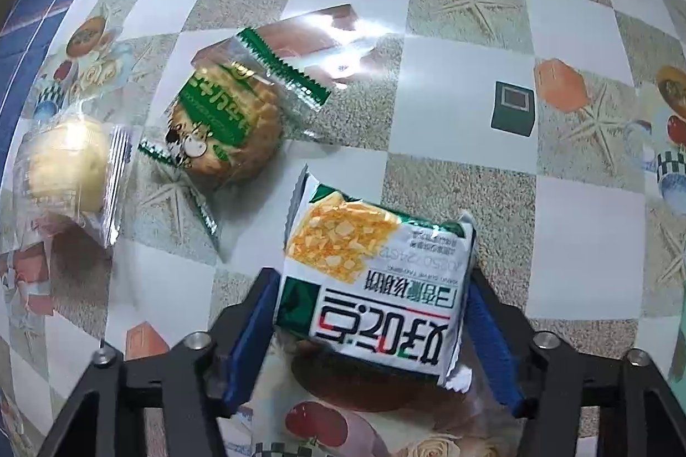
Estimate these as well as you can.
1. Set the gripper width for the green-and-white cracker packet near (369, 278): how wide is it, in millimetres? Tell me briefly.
Best guess: 59 mm.
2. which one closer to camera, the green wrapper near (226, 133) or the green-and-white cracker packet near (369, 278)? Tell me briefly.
It looks like the green-and-white cracker packet is nearer.
